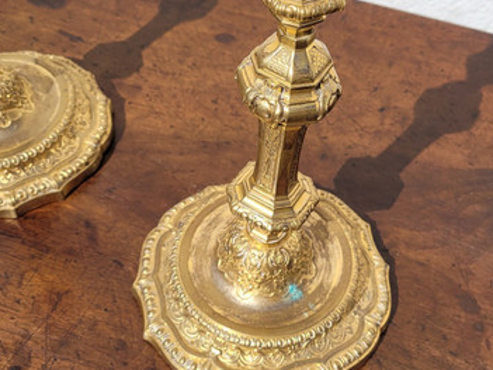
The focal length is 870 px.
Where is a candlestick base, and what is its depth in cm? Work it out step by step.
Position in the image: (263, 321)
Edges: (134, 290), (389, 313)
Size in the image = √((389 - 134)² + (313 - 290)²) = 256 px
Physical size ≈ 13.2 cm
Distance from the camera = focal length · physical size / size in the image = 870 · 13.2 / 256 = 44.9 cm
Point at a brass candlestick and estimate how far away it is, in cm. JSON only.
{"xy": [273, 227], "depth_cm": 41.9}
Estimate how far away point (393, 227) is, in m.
0.503
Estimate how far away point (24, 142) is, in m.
0.502
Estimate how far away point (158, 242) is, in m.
0.477
